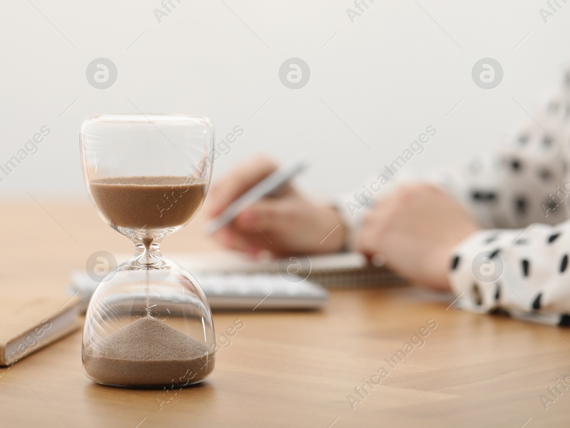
Question: the depth at the hourglass at <148, 285> (meters)? Roughly is fine.
Answer: Roughly 0.68 meters from the viewpoint.

Question: the depth at the lower bulb of hourglass at <148, 326> (meters)? Roughly is fine.
Answer: Roughly 0.68 meters from the viewpoint.

Question: the depth at the spot at <468, 295> (meters)? Roughly is fine.
Answer: Roughly 0.85 meters from the viewpoint.

Question: the depth at the pen at <256, 194> (meters)? Roughly is fine.
Answer: Roughly 1.05 meters from the viewpoint.

